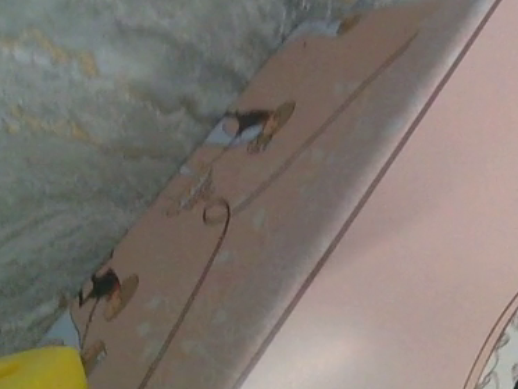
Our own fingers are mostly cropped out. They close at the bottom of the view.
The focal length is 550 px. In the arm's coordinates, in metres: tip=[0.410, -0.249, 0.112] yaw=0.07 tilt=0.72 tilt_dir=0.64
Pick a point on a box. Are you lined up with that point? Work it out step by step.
Box: pixel (343, 311)
Where the gripper would land if it went straight down: (294, 361)
Error right in the picture ~ 0.012 m
Error up in the picture ~ 0.007 m
Picture right, in the arm's axes = (cos(yaw), sin(yaw)) = (cos(0.07), sin(0.07)) = (0.998, 0.070)
Picture up, in the arm's axes = (-sin(yaw), cos(yaw)) = (-0.070, 0.998)
Move = error right * picture right + error up * picture up = 0.012 * (0.998, 0.070) + 0.007 * (-0.070, 0.998) = (0.011, 0.008) m
Target = tip + move = (0.410, -0.249) + (0.011, 0.008) = (0.421, -0.241) m
Distance to move = sqrt(0.011**2 + 0.008**2) = 0.014 m
Lined up (within 0.02 m)? 0.014 < 0.02, so yes
